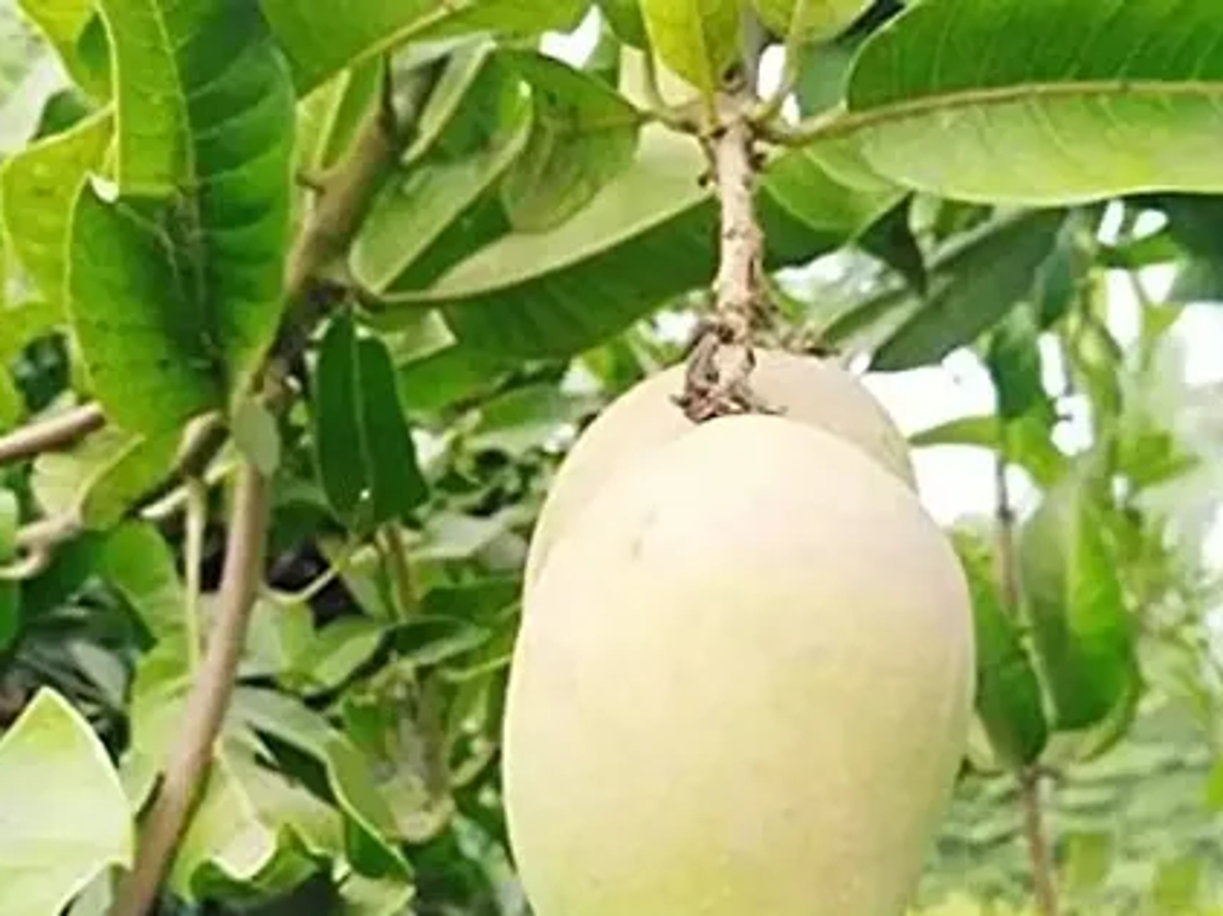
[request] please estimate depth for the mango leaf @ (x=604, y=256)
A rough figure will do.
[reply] 41 in.
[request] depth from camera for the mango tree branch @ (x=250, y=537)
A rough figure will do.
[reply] 41 in.
